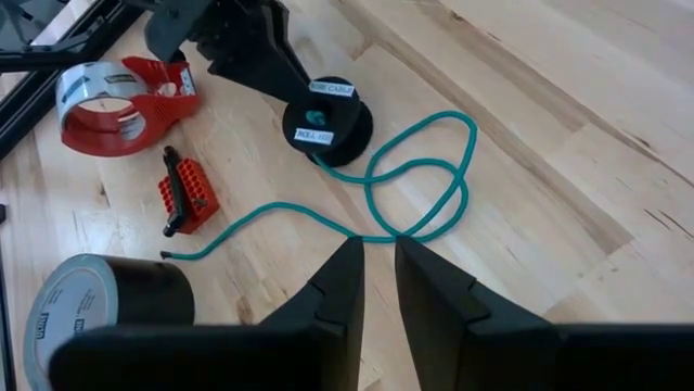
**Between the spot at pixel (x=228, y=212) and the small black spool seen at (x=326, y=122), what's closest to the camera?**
the small black spool seen at (x=326, y=122)

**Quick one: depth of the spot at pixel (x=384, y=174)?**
11.0 inches

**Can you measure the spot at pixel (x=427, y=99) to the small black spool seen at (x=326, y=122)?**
3.4 inches

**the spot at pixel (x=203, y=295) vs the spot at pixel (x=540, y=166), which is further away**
the spot at pixel (x=203, y=295)

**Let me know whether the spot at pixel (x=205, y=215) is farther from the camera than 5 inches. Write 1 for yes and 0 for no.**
1

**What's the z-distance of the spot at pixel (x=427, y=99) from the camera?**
11.2 inches

